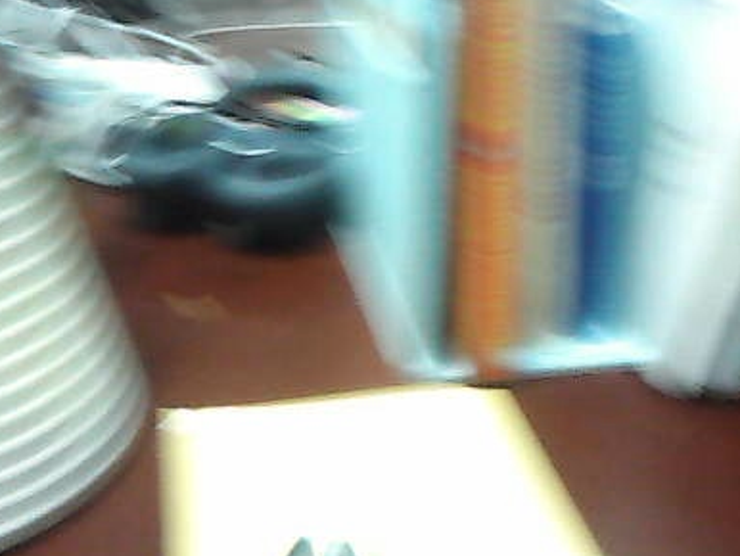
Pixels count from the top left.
Operator: Measure how far the point at (273, 45) and the point at (263, 188) are from each other.
[1] 13.6 centimeters
[2] 52.8 centimeters
[3] 26.8 centimeters
[4] 103.9 centimeters
Robot: [2] 52.8 centimeters
Operator: Give the depth of the point at (424, 323) relative to the camera.
[1] 19.2 centimeters
[2] 42.2 centimeters
[3] 28.4 centimeters
[4] 12.9 centimeters
Robot: [2] 42.2 centimeters
Operator: So how far away from us is the point at (478, 242) in this picture?
[1] 74.1 centimeters
[2] 38.7 centimeters
Robot: [2] 38.7 centimeters
Operator: How far from the camera would you say the point at (403, 313) is?
[1] 89.0 centimeters
[2] 45.2 centimeters
[3] 175.3 centimeters
Robot: [2] 45.2 centimeters
